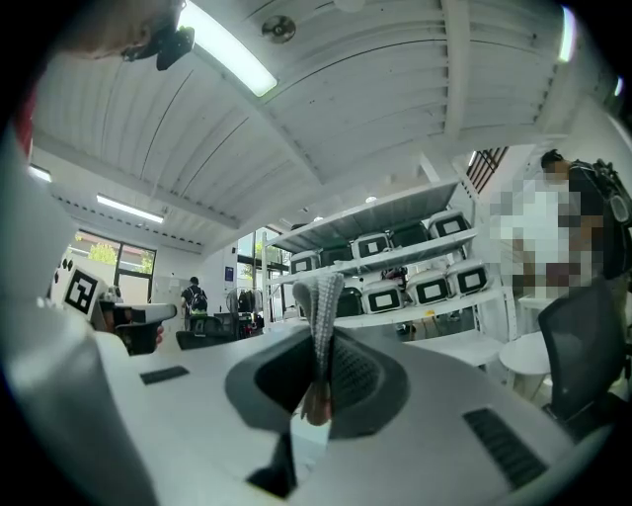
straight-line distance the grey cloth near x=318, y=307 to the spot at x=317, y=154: 2.11 metres
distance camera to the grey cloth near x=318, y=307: 0.09 metres
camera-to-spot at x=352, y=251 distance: 1.28 metres
